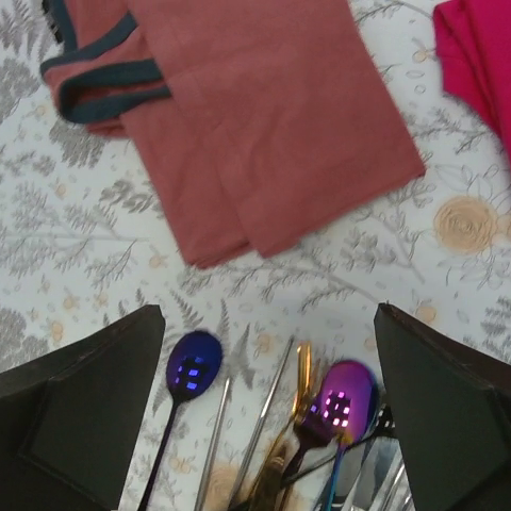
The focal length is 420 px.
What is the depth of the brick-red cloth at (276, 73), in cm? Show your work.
Real span ~ 17.5 cm
Edges: (135, 141), (358, 34)
Apparent span = sqrt((358 - 135)**2 + (141 - 34)**2) = 247 px
Depth = focal length * real span / apparent span = 420 * 17.5 / 247 = 29.8 cm
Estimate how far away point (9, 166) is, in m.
0.36
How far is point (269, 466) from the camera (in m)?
0.30
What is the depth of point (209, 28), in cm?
29.7
